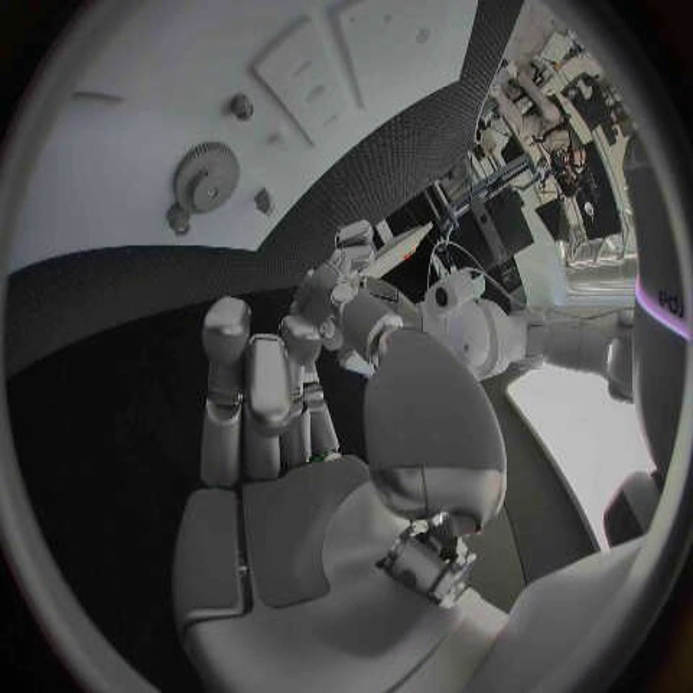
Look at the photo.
the gear at pixel (207, 176) z-depth ... 11 centimetres
depth excess of the spot at pixel (381, 137) over the spot at pixel (303, 136) ... 7 centimetres
camera-to-spot at pixel (301, 147) distance ... 18 centimetres
the spot at pixel (399, 137) depth from viewpoint ... 25 centimetres
dist the gear at pixel (207, 176) to the spot at pixel (301, 147) ... 11 centimetres
the spot at pixel (221, 166) distance to camera ... 12 centimetres
distance the spot at pixel (303, 136) to the spot at pixel (399, 137) ... 19 centimetres
viewer distance to the spot at pixel (192, 283) ... 25 centimetres
